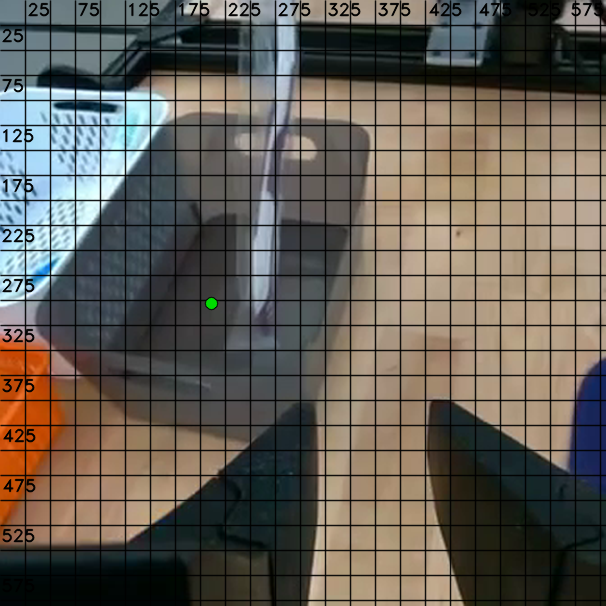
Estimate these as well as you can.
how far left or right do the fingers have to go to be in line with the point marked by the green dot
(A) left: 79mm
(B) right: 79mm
(A)
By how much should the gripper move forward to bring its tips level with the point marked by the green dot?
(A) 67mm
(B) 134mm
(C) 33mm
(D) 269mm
(D)
